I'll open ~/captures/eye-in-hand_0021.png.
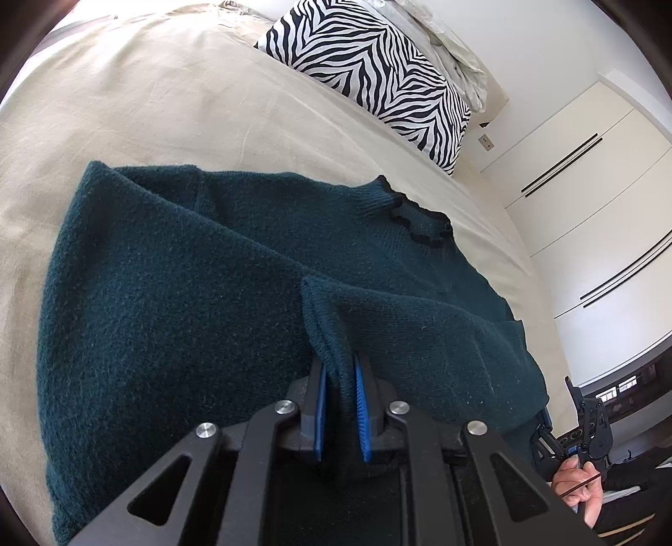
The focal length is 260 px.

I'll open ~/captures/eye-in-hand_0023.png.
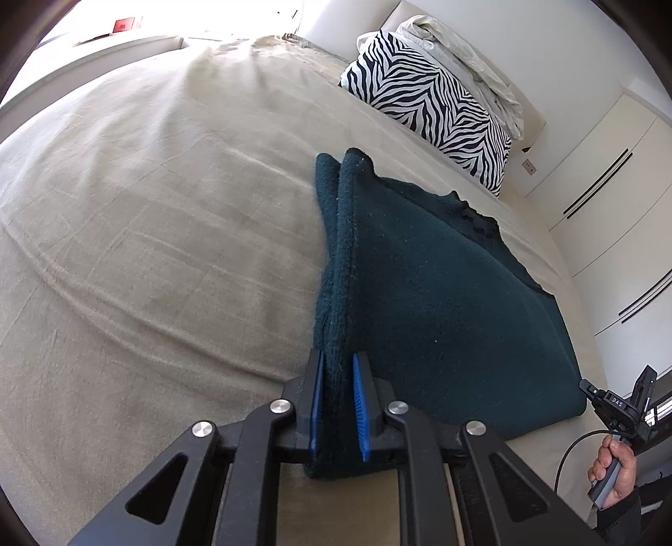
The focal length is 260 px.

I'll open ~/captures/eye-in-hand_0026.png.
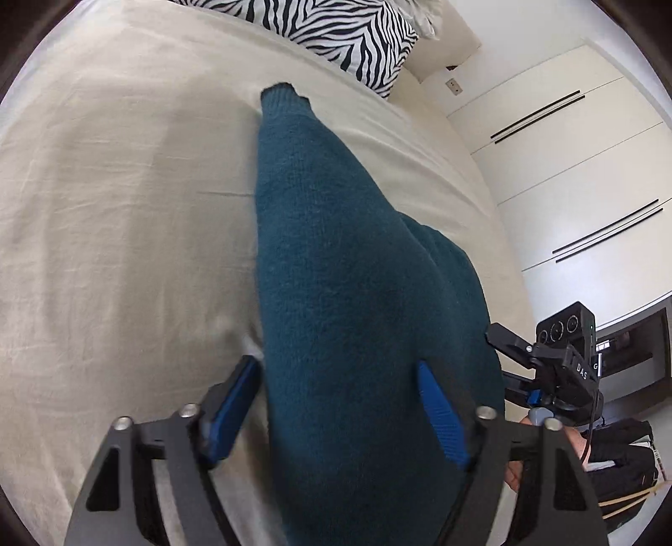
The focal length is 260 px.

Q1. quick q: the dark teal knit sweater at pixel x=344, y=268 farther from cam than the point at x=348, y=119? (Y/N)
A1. N.

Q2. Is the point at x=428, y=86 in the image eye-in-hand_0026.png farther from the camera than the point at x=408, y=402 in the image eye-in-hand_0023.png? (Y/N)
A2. Y.

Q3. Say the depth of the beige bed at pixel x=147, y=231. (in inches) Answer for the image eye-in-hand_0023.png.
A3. 4 in.

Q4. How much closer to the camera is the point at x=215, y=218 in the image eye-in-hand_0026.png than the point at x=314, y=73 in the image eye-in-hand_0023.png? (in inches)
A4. 14 in.

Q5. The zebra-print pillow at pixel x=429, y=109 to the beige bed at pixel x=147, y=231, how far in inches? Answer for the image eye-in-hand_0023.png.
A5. 29 in.

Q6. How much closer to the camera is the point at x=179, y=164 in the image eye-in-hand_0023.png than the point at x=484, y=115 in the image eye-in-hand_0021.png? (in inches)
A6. 48 in.

